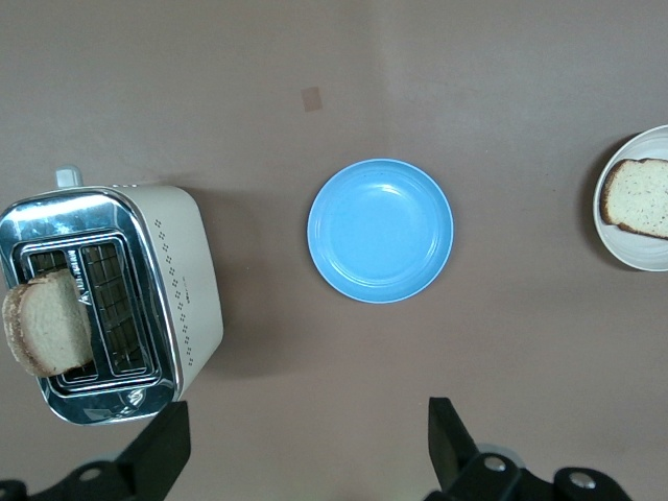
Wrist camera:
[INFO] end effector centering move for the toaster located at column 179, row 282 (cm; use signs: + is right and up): -16.6, +0.7
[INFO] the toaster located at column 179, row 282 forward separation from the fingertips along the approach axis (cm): 28.4
